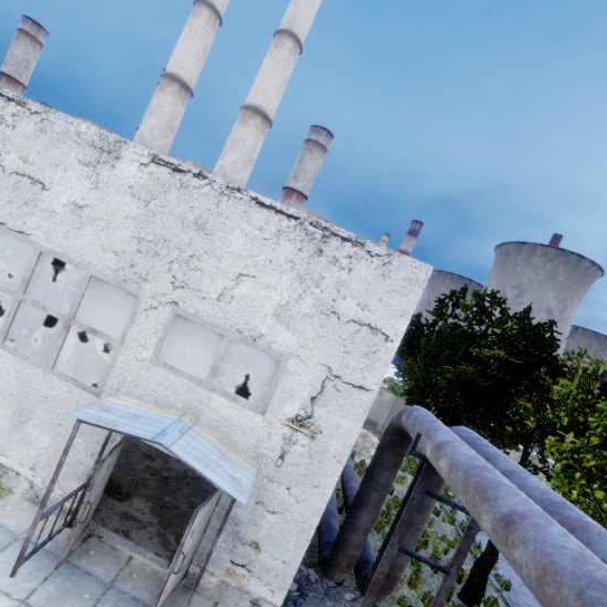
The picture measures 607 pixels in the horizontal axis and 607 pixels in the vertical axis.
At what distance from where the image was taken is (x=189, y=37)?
27.2 m

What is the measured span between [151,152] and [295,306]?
4.48 meters

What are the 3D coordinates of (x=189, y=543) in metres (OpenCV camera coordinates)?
(-2.13, 4.46, 6.42)

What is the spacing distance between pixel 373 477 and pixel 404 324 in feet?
10.9

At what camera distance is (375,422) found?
2503 centimetres

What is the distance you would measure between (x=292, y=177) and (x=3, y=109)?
71057 millimetres

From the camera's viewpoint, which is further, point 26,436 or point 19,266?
point 19,266

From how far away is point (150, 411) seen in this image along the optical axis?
22.4 ft

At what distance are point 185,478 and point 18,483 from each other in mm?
4336

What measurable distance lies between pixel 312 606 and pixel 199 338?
35.0 ft

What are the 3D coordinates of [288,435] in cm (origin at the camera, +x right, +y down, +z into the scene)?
(-32, 269, 719)

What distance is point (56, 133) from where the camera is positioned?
754cm

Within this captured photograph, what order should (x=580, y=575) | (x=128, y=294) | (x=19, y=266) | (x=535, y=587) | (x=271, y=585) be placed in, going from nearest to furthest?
(x=580, y=575)
(x=535, y=587)
(x=271, y=585)
(x=128, y=294)
(x=19, y=266)

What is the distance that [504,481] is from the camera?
403cm

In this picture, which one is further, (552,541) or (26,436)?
(26,436)

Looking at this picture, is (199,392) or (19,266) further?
(19,266)

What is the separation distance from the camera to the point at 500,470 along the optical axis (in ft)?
17.6

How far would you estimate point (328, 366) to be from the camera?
7.20 m

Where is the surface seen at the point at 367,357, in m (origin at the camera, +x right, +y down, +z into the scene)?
(1.26, 1.09, 7.18)

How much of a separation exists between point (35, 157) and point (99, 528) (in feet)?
26.9

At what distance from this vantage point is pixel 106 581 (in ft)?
21.2

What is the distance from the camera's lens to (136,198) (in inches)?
293

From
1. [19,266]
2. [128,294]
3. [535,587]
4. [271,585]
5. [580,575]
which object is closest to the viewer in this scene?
[580,575]
